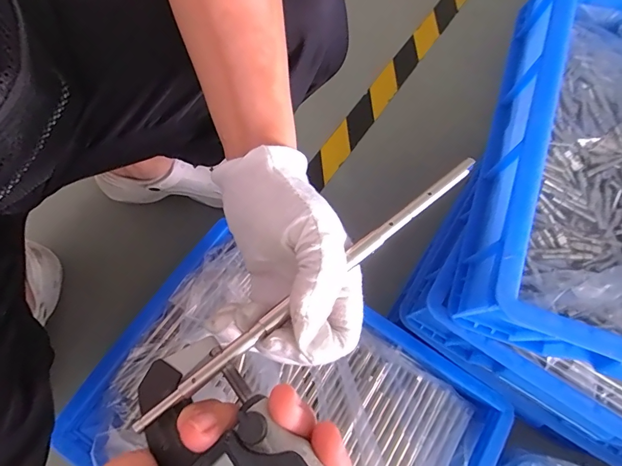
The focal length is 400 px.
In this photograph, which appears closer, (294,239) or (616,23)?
(294,239)

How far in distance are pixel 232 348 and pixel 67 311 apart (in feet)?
1.85

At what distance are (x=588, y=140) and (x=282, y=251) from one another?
0.36 m

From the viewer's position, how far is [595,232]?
366 millimetres

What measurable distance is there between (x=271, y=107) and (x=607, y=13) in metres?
0.43

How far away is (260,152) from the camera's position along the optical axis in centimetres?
20.7

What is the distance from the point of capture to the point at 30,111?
0.27 m

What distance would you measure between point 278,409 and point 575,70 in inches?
18.23

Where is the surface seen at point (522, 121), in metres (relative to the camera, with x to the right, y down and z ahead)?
(0.207, -0.110, 0.388)

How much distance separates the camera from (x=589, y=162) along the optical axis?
0.39 m

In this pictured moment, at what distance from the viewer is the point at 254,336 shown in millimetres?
187

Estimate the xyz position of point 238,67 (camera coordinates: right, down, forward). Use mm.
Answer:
(-41, -94, 224)

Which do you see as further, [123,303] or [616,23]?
[123,303]

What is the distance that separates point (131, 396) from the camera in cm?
42.4

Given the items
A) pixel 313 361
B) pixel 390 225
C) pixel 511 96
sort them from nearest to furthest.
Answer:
pixel 313 361, pixel 390 225, pixel 511 96

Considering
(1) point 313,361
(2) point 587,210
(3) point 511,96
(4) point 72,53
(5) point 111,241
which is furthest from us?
(5) point 111,241

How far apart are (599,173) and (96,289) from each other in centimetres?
69.7

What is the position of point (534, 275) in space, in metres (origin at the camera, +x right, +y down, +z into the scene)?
(0.193, 0.036, 0.342)

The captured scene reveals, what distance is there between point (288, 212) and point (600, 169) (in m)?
0.36

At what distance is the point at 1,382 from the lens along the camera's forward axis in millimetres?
271

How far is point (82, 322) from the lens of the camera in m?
0.63

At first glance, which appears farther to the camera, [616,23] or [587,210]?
[616,23]

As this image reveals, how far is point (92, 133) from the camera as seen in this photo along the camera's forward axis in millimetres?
341
